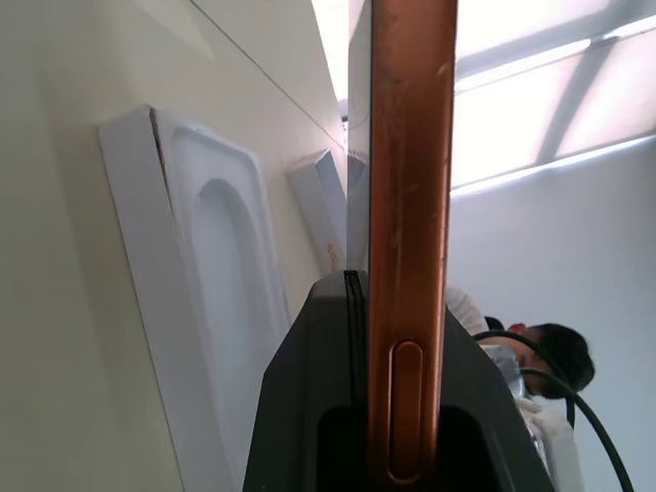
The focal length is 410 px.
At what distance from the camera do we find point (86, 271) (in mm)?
133

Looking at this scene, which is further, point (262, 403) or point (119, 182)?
point (119, 182)

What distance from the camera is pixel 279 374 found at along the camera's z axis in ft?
0.210

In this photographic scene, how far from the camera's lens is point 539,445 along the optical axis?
0.575 ft

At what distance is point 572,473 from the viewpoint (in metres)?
0.172

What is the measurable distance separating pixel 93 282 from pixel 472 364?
0.403 feet

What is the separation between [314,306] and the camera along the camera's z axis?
7.3 centimetres

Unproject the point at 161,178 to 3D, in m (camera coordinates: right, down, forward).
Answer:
(-0.065, -0.027, 0.158)

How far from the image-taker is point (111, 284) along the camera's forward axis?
14.1 cm

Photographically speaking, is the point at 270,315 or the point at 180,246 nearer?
the point at 180,246

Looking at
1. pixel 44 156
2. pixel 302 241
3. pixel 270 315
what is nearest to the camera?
pixel 44 156

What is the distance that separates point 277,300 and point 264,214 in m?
0.054

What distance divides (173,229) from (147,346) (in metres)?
0.046

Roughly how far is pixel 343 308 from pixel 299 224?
0.317 meters

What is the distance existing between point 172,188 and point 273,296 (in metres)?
0.106

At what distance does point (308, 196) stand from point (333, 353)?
1.095ft

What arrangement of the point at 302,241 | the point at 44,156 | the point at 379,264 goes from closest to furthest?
the point at 379,264 → the point at 44,156 → the point at 302,241

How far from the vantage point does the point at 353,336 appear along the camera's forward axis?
0.067 metres

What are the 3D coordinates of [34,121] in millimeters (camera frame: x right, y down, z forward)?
(-96, -41, 129)

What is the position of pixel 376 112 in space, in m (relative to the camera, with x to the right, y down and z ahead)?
(0.007, -0.018, 0.055)

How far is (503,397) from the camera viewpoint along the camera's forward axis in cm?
6.2

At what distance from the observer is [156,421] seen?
0.481 feet
